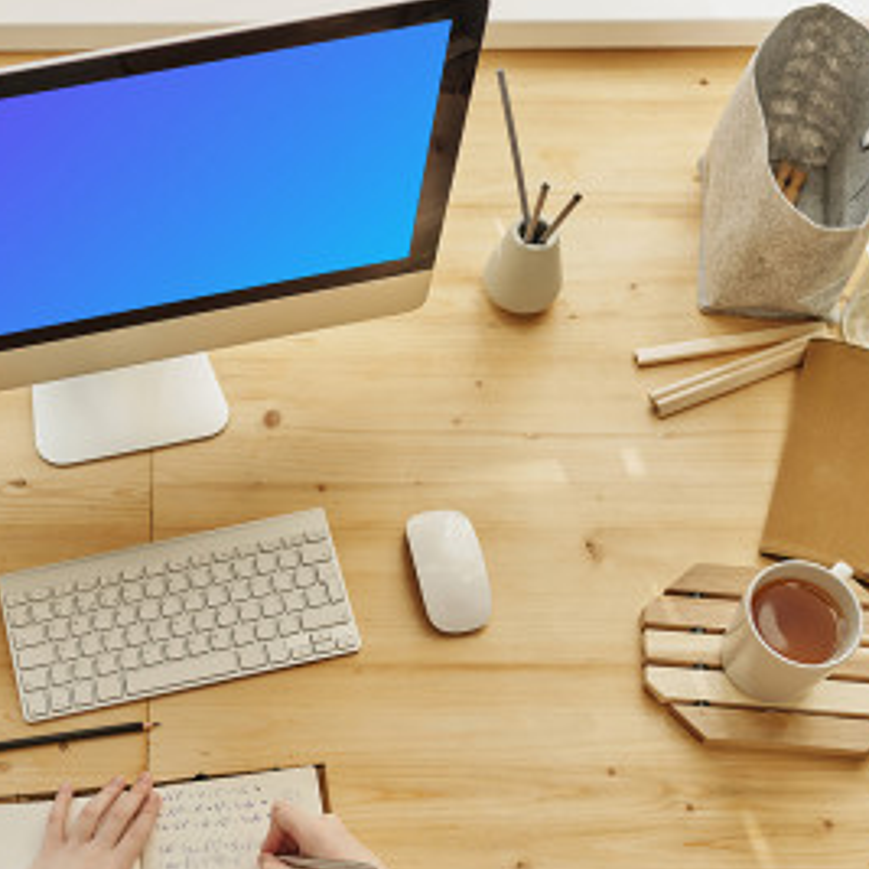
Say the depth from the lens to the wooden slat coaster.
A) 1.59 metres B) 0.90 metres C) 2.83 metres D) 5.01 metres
A)
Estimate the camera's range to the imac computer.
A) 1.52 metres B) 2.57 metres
A)
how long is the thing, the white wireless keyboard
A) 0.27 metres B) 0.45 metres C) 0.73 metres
A)
